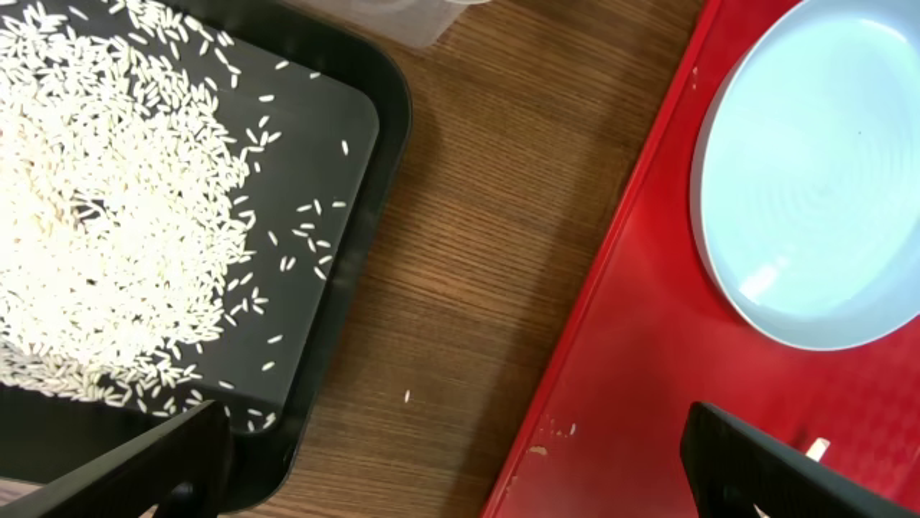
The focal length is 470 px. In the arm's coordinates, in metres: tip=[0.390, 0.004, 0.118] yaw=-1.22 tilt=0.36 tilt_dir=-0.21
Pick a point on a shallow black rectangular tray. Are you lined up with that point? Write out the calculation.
Shallow black rectangular tray: pixel (59, 432)
Where the gripper would land: (406, 291)
Offset right in the picture ≈ -0.141 m
Offset up in the picture ≈ -0.052 m
Picture right, in the arm's axes = (cos(yaw), sin(yaw)) = (cos(-1.22), sin(-1.22)) = (0.344, -0.939)
Picture up, in the arm's axes = (-sin(yaw), cos(yaw)) = (0.939, 0.344)
Move = offset right × picture right + offset up × picture up = -0.141 × (0.344, -0.939) + (-0.052) × (0.939, 0.344) = (-0.097, 0.115) m
Target = tip + move = (0.390, 0.004) + (-0.097, 0.115) = (0.293, 0.119) m
Length of the move = √((-0.097)² + 0.115²) = 0.150 m
Lined up (within 0.02 m)? 0.150 ≥ 0.02, so no
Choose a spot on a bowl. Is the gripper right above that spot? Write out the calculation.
Bowl: pixel (807, 174)
Where the gripper would land: (406, 291)
Offset right in the picture ≈ 0.211 m
Offset up in the picture ≈ 0.058 m
Picture right, in the arm's axes = (cos(yaw), sin(yaw)) = (cos(-1.22), sin(-1.22)) = (0.344, -0.939)
Picture up, in the arm's axes = (-sin(yaw), cos(yaw)) = (0.939, 0.344)
Move = offset right × picture right + offset up × picture up = 0.211 × (0.344, -0.939) + 0.058 × (0.939, 0.344) = (0.127, -0.178) m
Target = tip + move = (0.390, 0.004) + (0.127, -0.178) = (0.517, -0.174) m
Length of the move = √(0.127² + (-0.178)²) = 0.219 m
Lined up (within 0.02 m)? 0.219 ≥ 0.02, so no
